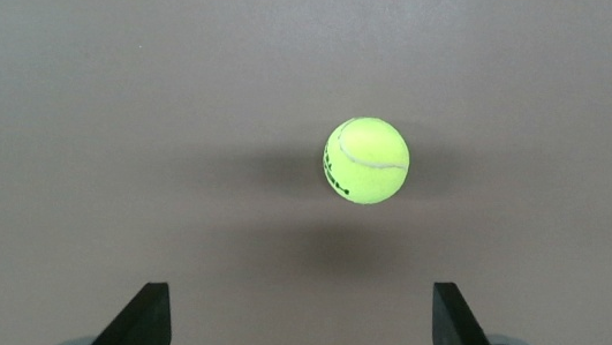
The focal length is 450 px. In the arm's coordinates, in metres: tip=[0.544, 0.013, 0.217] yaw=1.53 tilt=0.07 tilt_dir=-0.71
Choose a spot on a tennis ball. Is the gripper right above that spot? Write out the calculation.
Tennis ball: pixel (367, 154)
Going straight down, the gripper lands at: (327, 172)
Gap right in the picture ≈ 0.028 m
Gap up in the picture ≈ 0.016 m
Picture right, in the arm's axes = (cos(yaw), sin(yaw)) = (cos(1.53), sin(1.53)) = (0.041, 0.999)
Picture up, in the arm's axes = (-sin(yaw), cos(yaw)) = (-0.999, 0.041)
Move = gap right × picture right + gap up × picture up = 0.028 × (0.041, 0.999) + 0.016 × (-0.999, 0.041) = (-0.015, 0.029) m
New position = tip + move = (0.544, 0.013) + (-0.015, 0.029) = (0.529, 0.042) m
Distance to move = √((-0.015)² + 0.029²) = 0.033 m
Lined up (within 0.02 m)? 0.033 ≥ 0.02, so no
